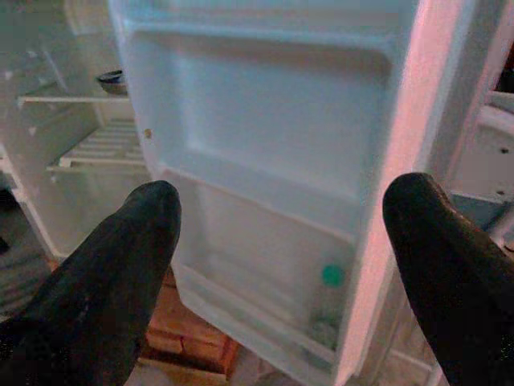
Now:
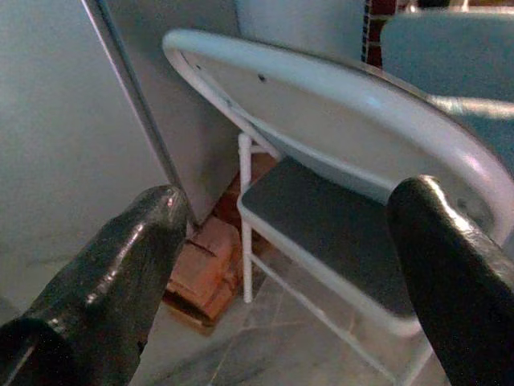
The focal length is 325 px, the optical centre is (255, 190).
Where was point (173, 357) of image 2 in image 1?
out of view
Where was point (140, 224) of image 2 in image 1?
on the gripper
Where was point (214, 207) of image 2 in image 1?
hidden
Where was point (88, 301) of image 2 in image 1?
on the gripper
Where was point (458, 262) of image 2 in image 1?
on the gripper
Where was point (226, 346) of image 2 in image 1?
out of view
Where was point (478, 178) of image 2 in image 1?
out of view
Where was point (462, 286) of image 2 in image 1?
on the gripper
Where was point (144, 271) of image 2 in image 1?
on the gripper
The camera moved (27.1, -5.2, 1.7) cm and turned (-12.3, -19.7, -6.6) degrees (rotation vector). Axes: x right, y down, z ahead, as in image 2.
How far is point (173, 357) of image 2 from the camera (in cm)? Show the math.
In image 1: out of view, so can't triangulate
Estimated depth ≈ 85.8 cm
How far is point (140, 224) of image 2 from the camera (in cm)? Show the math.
In image 1: it moves with the camera, so can't triangulate
Estimated depth ≈ 7.4 cm
